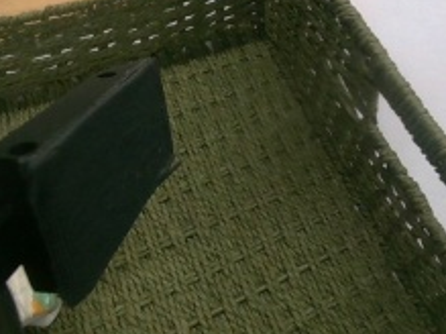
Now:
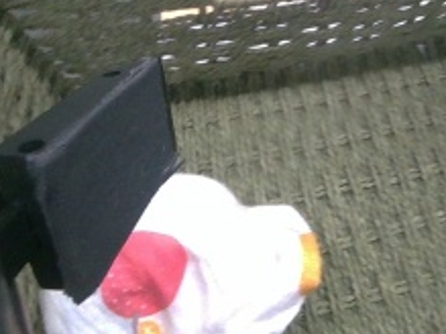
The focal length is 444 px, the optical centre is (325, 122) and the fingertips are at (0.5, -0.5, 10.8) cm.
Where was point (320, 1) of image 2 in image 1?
[89, 11]
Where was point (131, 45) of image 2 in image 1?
out of view
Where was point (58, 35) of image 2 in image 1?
out of view
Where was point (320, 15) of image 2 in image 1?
[91, 23]
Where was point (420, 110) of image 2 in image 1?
[205, 92]
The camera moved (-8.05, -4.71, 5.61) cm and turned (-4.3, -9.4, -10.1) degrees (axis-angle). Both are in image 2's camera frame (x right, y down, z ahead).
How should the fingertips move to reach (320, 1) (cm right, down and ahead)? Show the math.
Match in image 1: (89, 11)
Lens distortion: small
With the camera's turn undone = (89, 11) rotated by (4.3, 9.4, 10.1) degrees = (195, -49)
Shift in x = 195 - 320 = -125 px
Pixels from centre = 195 - 325 = -130 px
Depth = (focal length · move right - pixels from centre · move ahead) / shift = (444 · (-8.05) - (-130) · 5.61) / (-125) = (-3574.2 - (-729.3)) / (-125) = -2844.9 / (-125) = 22.8 cm
Right of the camera = (x - centre x) · depth / focal length = (320 - 325) · 22.8 / 444 = -0.3 cm
Down from the camera = (y - centre y) · depth / focal length = (1 - 122) · 22.8 / 444 = -6.2 cm
From the fingertips = (right, down, depth) - fingertips = (-0.3, -6.2, 22.8) - (0.5, -0.5, 10.8) = (-0.8, -5.7, 12.0) cm
Between the fingers? no
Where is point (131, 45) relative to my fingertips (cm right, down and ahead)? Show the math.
Match in image 1: out of view, so can't triangulate
Estimated depth ≈ 21.5 cm
Right of the camera = (x - centre x) · depth / focal length = (131 - 325) · 21.5 / 444 = -9.4 cm
Down from the camera = (y - centre y) · depth / focal length = (45 - 122) · 21.5 / 444 = -3.7 cm
From the fingertips = (right, down, depth) - fingertips = (-9.4, -3.7, 21.5) - (0.5, -0.5, 10.8) = (-9.9, -3.2, 10.7) cm
Between the fingers? no
